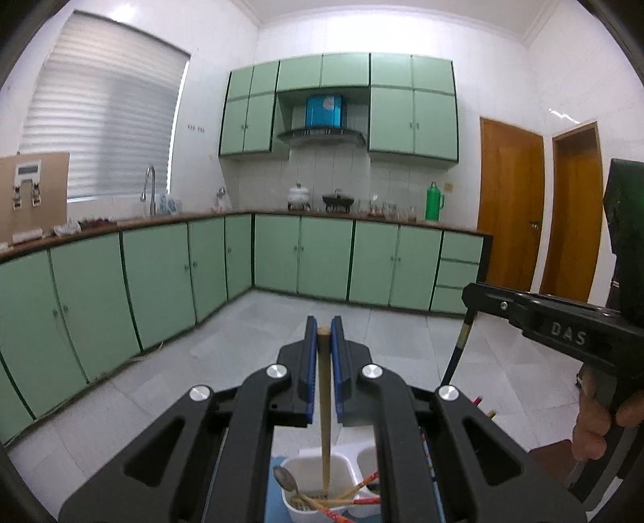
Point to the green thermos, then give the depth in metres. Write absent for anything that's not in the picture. x=434, y=201, 1.82 metres
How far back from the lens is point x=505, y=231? 2.10 metres.
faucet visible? Yes.
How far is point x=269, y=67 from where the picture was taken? 1.90 metres.
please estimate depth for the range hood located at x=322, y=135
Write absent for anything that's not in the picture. 1.96 metres.
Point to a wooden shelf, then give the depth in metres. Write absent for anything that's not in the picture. absent
